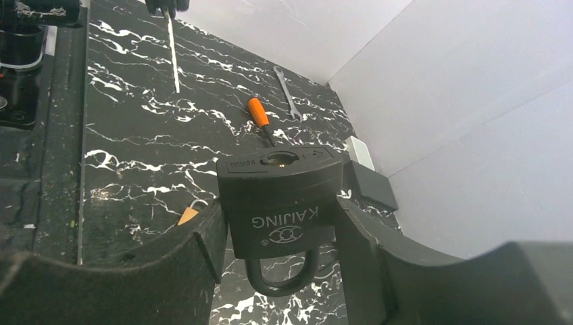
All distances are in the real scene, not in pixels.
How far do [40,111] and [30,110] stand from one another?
0.011 m

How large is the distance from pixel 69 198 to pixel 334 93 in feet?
2.635

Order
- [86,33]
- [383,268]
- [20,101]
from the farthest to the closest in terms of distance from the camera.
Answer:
[86,33] > [20,101] > [383,268]

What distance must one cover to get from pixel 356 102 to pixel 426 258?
0.902 metres

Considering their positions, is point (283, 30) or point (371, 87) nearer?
point (283, 30)

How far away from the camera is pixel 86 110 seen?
374mm

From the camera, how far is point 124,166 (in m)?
0.368

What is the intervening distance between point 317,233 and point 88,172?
1.028ft

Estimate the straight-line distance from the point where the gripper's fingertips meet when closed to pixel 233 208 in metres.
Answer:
0.031

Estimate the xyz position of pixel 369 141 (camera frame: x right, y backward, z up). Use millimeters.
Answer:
(247, -873, 72)

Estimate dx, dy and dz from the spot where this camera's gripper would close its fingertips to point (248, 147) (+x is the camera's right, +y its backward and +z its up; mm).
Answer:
(-68, -392, 51)

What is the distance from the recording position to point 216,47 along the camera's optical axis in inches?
25.60

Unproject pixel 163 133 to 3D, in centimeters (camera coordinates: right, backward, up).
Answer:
(-18.3, -43.3, 4.7)

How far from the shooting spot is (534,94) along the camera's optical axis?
1.946 feet

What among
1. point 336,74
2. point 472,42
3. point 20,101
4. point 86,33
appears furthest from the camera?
point 336,74

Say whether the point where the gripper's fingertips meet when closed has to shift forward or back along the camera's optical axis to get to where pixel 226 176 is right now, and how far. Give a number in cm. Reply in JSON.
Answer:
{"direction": "back", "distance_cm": 2.9}

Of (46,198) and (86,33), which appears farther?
(86,33)

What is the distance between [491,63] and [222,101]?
60.5cm

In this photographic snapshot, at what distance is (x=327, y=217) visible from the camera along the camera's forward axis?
137 mm

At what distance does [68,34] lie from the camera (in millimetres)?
422

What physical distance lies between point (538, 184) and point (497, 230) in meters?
0.120

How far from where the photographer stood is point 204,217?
0.113m

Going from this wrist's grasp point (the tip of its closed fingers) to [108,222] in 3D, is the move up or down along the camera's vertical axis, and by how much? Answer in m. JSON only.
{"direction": "down", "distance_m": 0.044}

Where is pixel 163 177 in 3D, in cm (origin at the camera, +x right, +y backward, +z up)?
(-16.7, -39.5, -1.6)

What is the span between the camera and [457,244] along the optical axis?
0.669 m

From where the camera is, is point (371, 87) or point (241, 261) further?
point (371, 87)

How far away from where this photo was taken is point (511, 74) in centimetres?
62.6
